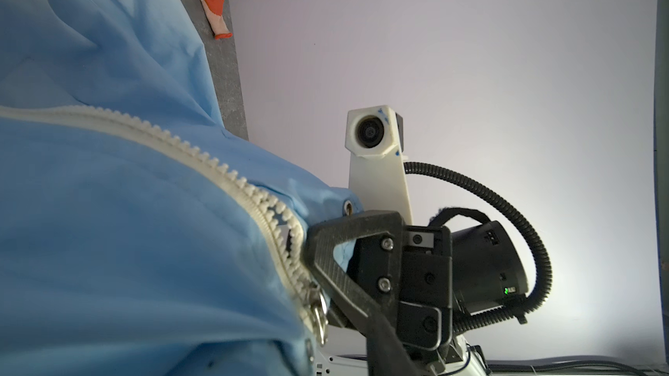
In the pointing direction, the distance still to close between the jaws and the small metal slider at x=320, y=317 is 0.009 m.
